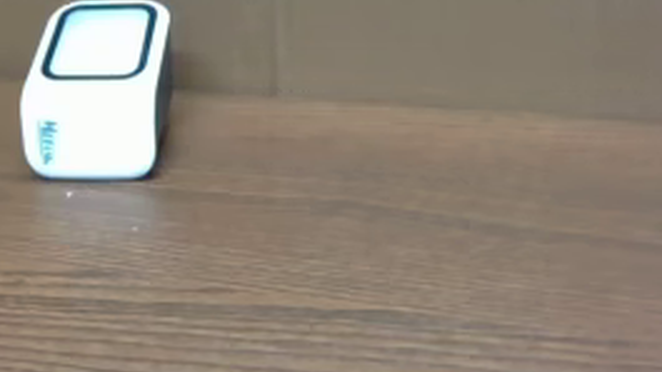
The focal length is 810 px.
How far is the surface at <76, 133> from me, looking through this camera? about 0.505 m
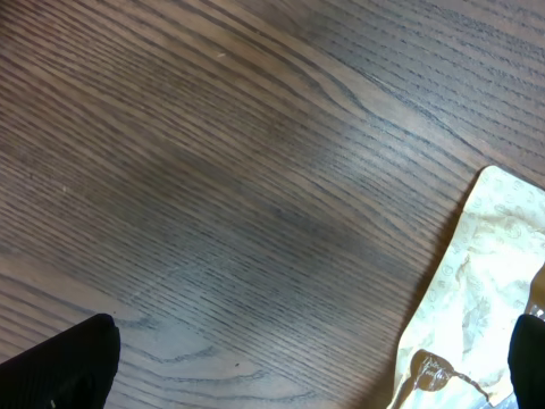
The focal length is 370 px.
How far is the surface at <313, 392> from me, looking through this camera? about 0.209 m
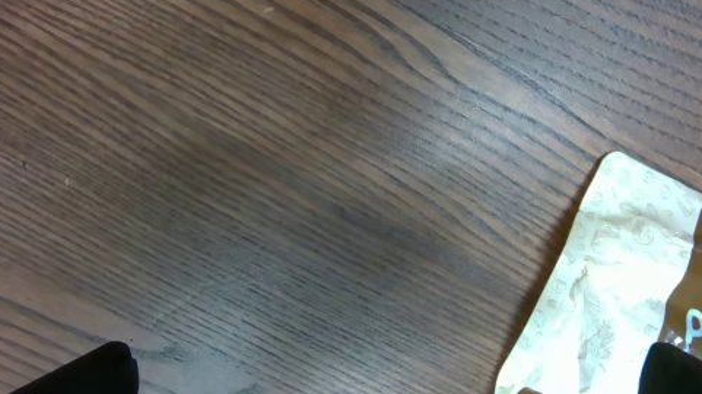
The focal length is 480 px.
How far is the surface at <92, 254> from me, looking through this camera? about 0.198 m
